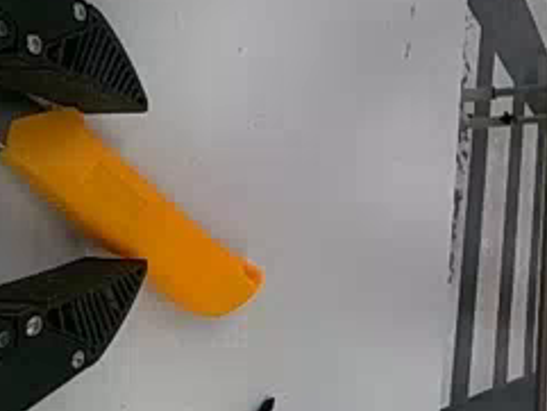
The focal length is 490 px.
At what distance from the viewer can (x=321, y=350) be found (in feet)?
1.072

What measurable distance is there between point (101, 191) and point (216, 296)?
73mm

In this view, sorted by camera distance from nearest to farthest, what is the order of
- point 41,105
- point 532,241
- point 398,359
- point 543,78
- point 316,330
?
point 41,105
point 316,330
point 398,359
point 532,241
point 543,78

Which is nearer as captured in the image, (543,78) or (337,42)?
(337,42)

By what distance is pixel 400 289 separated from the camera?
0.418 meters

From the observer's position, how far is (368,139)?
0.367m

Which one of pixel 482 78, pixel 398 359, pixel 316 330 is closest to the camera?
pixel 316 330

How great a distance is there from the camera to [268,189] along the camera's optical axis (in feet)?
0.925

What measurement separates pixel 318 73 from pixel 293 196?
8.3 cm

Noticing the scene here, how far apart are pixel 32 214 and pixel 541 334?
110.4 cm

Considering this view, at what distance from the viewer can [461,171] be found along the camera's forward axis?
9.073ft

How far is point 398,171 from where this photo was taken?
0.406 m

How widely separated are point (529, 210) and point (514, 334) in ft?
3.585

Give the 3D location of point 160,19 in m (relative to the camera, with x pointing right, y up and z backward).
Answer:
(-0.051, 0.084, -0.220)

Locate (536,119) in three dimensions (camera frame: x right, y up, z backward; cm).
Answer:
(85.6, 28.0, -154.0)

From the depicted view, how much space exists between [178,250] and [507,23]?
4.001m

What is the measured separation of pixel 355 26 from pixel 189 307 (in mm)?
235

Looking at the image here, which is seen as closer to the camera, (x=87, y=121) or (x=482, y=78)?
(x=87, y=121)

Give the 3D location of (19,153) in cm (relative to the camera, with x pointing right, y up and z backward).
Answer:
(-8.6, 1.8, -17.2)

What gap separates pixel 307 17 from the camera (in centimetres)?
30.5

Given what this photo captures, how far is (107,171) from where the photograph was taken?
7.39 inches

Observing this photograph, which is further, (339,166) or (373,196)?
(373,196)

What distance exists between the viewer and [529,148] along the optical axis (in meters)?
4.099
